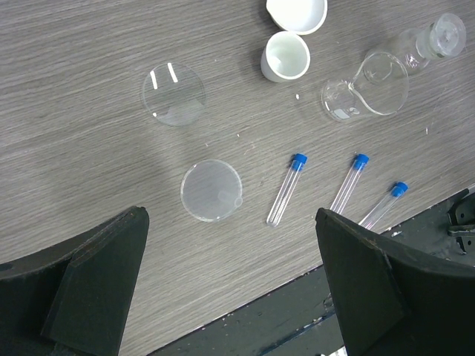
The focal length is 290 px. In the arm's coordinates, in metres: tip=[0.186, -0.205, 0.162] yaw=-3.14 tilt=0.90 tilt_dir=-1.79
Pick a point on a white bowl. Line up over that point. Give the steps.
White bowl: pixel (300, 18)
Where the gripper would land: (192, 196)
Error right in the image ≈ 0.107 m
Error up in the image ≈ 0.185 m
Image right, in the arm's axes = (cos(yaw), sin(yaw)) = (cos(-3.14), sin(-3.14)) = (-1.000, -0.002)
Image up, in the arm's axes = (-sin(yaw), cos(yaw)) = (0.002, -1.000)
Move = error right × image right + error up × image up = 0.107 × (-1.000, -0.002) + 0.185 × (0.002, -1.000) = (-0.107, -0.185) m
Goal = tip + move = (0.186, -0.205) + (-0.107, -0.185) = (0.079, -0.390) m
Length of the move = √((-0.107)² + (-0.185)²) = 0.214 m
Lined up before moving (within 0.02 m)? 0.214 ≥ 0.02, so no
